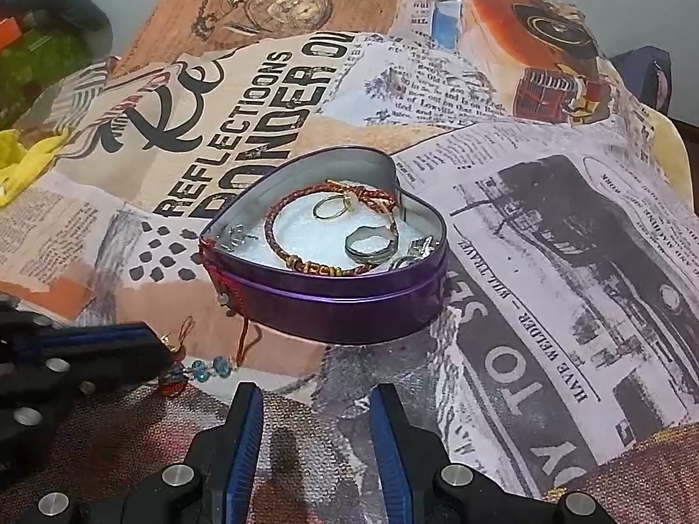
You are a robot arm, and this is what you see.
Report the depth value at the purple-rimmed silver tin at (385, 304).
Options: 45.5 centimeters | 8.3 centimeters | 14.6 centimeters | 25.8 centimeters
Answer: 14.6 centimeters
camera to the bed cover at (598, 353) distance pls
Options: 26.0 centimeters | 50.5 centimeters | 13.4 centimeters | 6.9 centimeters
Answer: 13.4 centimeters
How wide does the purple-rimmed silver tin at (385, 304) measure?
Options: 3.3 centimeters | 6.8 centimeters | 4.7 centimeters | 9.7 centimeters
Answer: 9.7 centimeters
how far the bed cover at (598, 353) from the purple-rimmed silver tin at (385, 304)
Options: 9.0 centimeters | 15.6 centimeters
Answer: 9.0 centimeters
